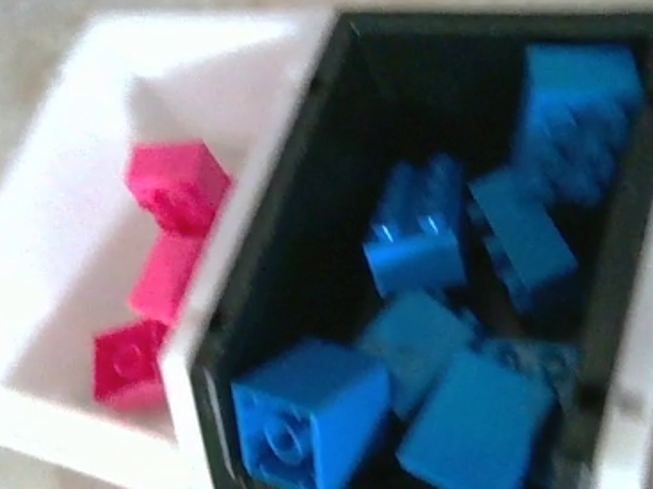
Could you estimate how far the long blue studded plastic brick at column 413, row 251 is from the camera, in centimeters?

The depth is 23.6 centimeters.

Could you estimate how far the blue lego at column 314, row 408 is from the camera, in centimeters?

The depth is 20.1 centimeters.

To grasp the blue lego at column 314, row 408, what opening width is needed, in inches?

That'd be about 1.9 inches.

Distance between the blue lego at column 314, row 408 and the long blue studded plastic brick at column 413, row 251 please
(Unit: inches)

Roughly 2.7 inches in a straight line.

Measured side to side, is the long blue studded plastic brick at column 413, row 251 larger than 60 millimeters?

No.

